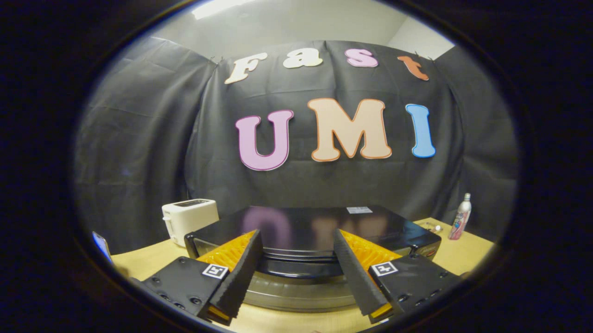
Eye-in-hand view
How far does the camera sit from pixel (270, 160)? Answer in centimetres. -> 69.5 cm
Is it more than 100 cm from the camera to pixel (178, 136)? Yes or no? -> no
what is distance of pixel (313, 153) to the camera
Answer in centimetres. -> 65.4 cm
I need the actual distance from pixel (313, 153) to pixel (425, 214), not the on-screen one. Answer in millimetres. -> 702 mm
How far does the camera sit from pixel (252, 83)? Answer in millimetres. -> 725 mm
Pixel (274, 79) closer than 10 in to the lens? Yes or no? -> no
